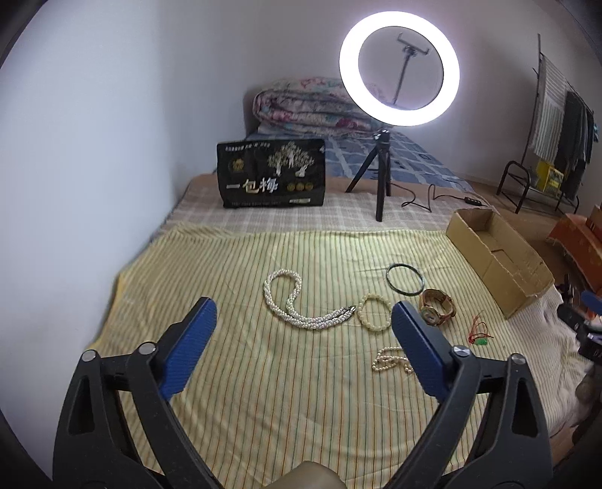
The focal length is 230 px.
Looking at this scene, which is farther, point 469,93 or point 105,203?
point 469,93

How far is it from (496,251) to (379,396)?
1.451 feet

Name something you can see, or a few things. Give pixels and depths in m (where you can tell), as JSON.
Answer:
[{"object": "folded quilt", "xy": [312, 108], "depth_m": 1.055}, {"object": "dark bangle", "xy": [404, 278]}, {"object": "black tripod", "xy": [382, 165], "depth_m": 0.476}, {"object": "cream bead bracelet", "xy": [373, 314]}, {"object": "yellow striped cloth", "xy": [264, 376], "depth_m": 0.229}, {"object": "green charm", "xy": [481, 342], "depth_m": 0.245}]

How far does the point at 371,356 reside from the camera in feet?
0.822

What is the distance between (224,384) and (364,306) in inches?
8.41

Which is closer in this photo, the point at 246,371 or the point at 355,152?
the point at 246,371

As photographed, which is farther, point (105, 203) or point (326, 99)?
point (326, 99)

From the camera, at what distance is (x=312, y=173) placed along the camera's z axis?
0.491 meters

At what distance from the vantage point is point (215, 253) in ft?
1.255

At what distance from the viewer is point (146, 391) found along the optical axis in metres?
0.045

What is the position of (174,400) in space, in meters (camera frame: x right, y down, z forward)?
(-0.145, 0.186, 0.185)

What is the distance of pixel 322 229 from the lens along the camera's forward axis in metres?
0.453

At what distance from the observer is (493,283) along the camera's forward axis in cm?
30.8

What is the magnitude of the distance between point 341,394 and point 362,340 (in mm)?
77

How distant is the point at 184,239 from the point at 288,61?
1.438 meters

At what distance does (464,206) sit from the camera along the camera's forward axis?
0.575m

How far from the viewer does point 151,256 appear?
1.159ft

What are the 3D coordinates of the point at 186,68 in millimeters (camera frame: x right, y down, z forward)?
(-303, -441, 428)
